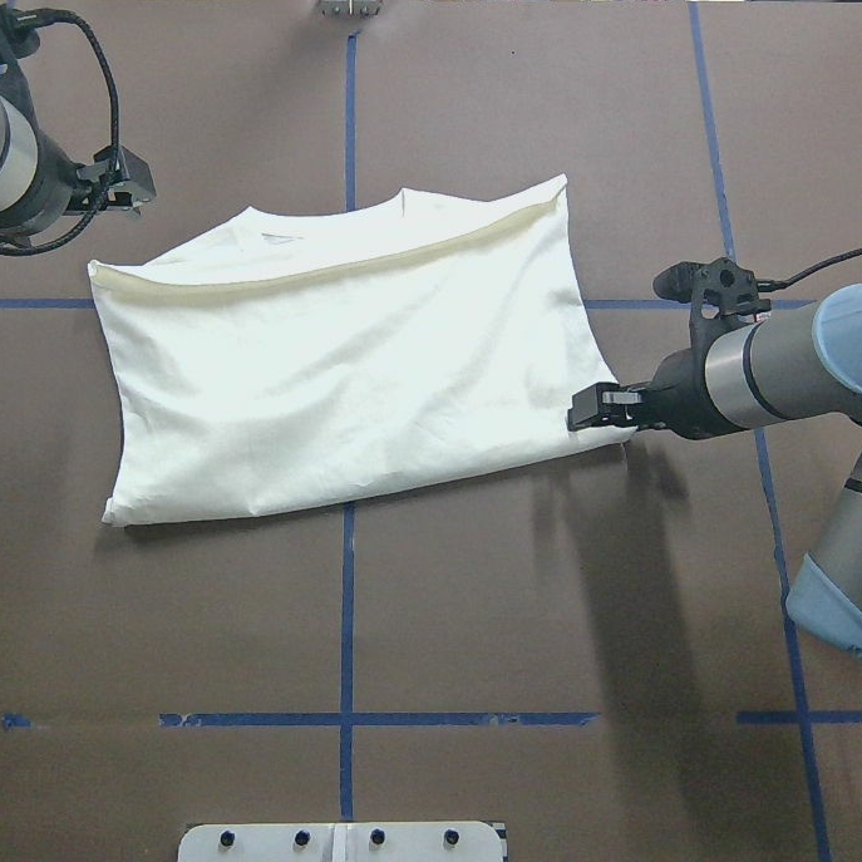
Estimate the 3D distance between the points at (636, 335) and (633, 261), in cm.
8.8
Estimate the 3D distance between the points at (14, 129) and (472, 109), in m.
0.60
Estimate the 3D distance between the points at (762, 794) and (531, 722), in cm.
19.9
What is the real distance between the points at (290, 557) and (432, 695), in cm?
17.6
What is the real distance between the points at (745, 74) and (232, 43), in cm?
59.2
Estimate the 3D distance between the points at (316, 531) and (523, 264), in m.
0.34
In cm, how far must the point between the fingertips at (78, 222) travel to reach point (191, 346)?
18.3
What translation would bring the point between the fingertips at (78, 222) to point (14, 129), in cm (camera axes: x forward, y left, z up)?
-20.8, -3.3, 0.9
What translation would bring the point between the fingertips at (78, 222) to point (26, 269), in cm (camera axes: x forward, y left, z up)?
19.4, 11.8, -0.6
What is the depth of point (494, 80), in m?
1.00
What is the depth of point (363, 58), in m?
1.01
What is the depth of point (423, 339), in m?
0.88
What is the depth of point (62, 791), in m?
0.73
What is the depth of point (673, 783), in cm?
73.9
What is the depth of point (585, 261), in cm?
92.1
